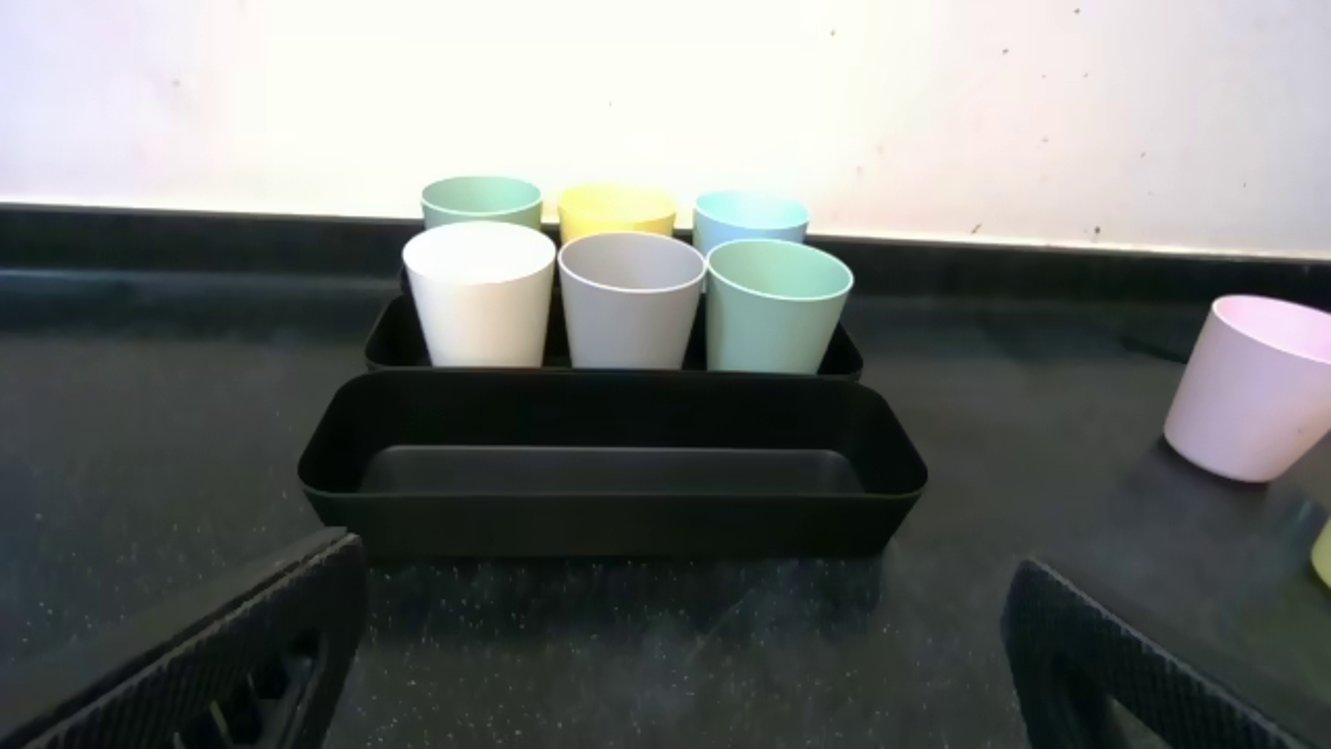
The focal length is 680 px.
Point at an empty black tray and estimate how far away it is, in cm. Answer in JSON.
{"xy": [610, 462], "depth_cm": 34.6}
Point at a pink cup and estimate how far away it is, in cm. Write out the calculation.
Position in the image: (1253, 390)
Opposite edges: (1227, 478), (1293, 305)
Size in pixels = √((1293 - 1227)² + (478 - 305)²) = 185 px
True size ≈ 10.5 cm
Distance = focal length × true size / size in pixels = 680 × 10.5 / 185 = 38.6 cm
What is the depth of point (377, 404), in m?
0.32
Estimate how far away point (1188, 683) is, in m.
0.06
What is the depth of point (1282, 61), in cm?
49.4
